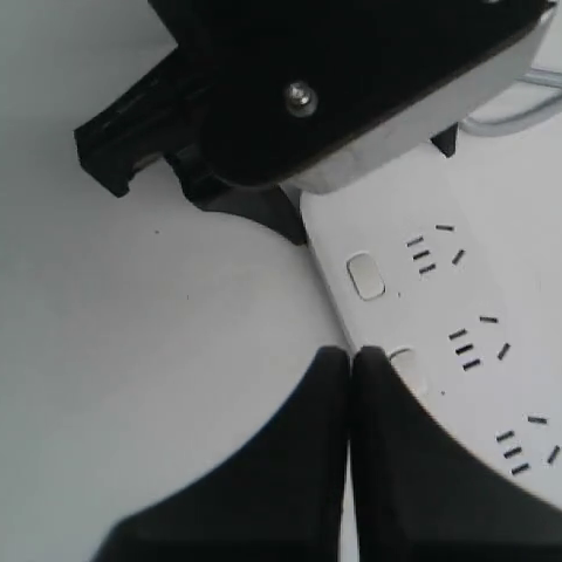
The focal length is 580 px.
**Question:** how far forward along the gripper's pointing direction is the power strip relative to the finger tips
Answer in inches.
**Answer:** 4.5

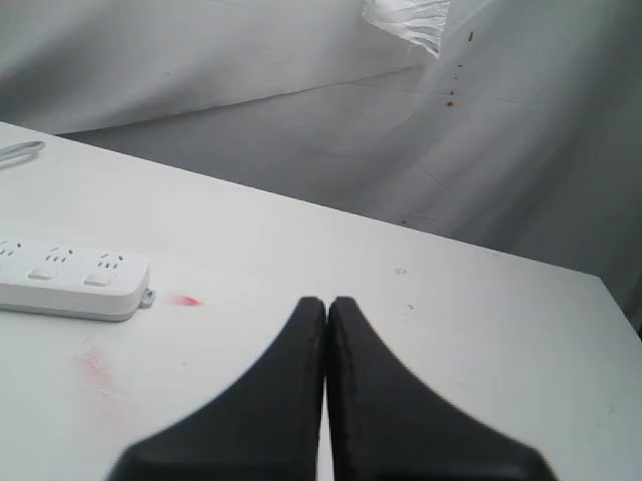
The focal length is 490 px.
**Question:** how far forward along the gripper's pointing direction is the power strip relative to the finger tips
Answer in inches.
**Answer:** 10.3

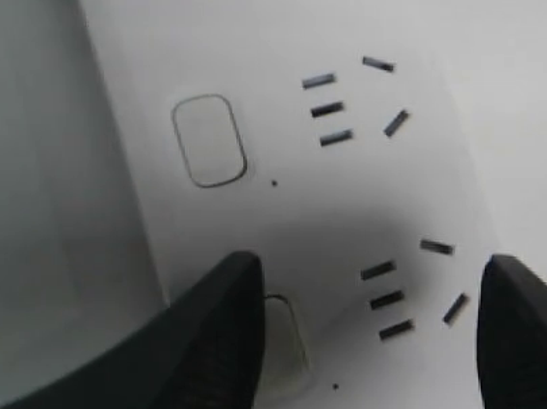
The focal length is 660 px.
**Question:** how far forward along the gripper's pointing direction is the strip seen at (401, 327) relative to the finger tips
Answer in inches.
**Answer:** 0.5

